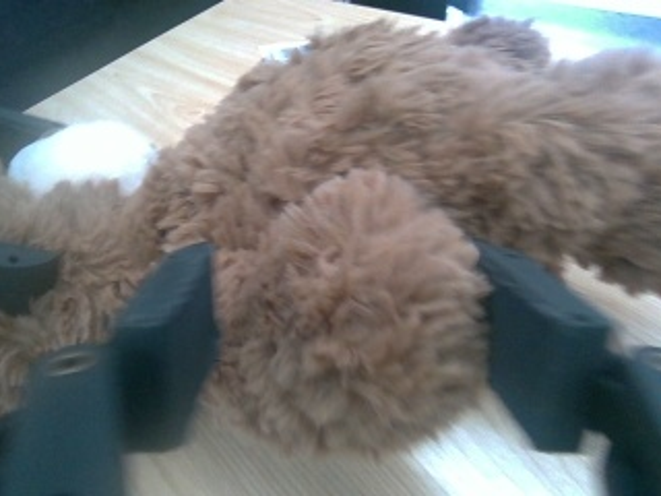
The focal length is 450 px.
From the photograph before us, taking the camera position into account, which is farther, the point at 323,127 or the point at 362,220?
the point at 323,127

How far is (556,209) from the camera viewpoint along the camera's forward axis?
0.116 meters

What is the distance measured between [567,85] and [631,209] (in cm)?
3.6

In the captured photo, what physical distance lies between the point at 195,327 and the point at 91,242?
0.078 m

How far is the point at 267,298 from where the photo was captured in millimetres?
106

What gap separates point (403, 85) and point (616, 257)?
0.072 meters

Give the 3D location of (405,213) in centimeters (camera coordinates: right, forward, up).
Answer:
(1.7, 10.3, 0.8)

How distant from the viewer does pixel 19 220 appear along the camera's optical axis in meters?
0.133

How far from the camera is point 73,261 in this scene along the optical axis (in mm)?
133

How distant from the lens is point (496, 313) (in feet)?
0.273

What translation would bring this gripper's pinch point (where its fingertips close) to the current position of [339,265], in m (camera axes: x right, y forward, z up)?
(0.001, -0.013, 0.003)

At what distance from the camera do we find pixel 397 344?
0.089 m

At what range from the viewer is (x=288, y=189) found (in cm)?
12.5

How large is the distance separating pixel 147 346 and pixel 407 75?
0.286ft

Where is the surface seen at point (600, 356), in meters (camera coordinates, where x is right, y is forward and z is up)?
(0.040, 0.070, -0.016)

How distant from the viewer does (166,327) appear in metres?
0.065

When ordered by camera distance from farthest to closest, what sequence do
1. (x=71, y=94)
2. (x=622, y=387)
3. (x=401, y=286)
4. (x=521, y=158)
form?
(x=71, y=94) > (x=521, y=158) > (x=401, y=286) > (x=622, y=387)

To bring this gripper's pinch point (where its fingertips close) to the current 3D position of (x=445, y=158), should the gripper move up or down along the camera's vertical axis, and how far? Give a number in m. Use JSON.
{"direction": "up", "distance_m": 0.031}

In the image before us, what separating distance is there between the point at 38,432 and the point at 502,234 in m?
0.102

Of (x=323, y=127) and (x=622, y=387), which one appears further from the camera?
(x=323, y=127)

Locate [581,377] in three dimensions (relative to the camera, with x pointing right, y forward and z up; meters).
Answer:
(0.038, 0.071, -0.020)

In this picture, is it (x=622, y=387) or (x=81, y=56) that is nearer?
(x=622, y=387)

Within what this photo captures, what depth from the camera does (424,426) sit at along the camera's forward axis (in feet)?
0.306

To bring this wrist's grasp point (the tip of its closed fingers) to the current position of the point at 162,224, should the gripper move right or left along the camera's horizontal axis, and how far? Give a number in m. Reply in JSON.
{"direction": "left", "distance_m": 0.055}

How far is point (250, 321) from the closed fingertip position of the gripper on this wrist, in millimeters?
27

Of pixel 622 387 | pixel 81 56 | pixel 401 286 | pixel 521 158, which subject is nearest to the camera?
pixel 622 387
